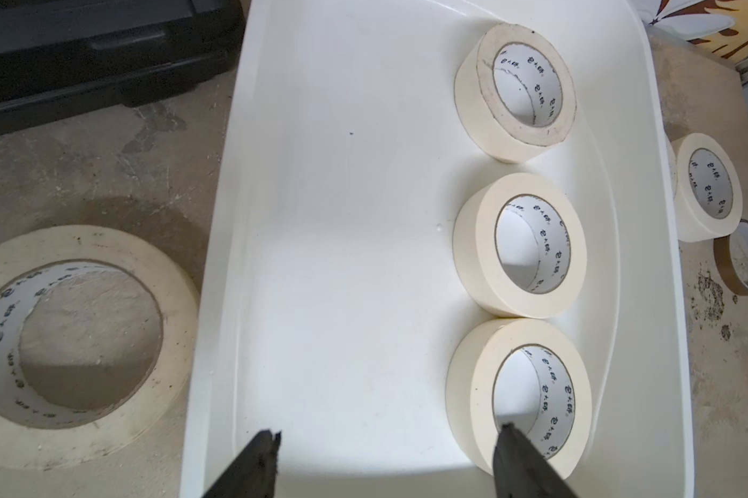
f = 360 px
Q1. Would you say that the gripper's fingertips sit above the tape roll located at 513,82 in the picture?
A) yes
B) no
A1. B

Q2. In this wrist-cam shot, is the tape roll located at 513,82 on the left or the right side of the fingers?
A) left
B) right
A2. B

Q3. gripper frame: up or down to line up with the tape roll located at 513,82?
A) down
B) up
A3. B

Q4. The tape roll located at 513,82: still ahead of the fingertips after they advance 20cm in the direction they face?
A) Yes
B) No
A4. A

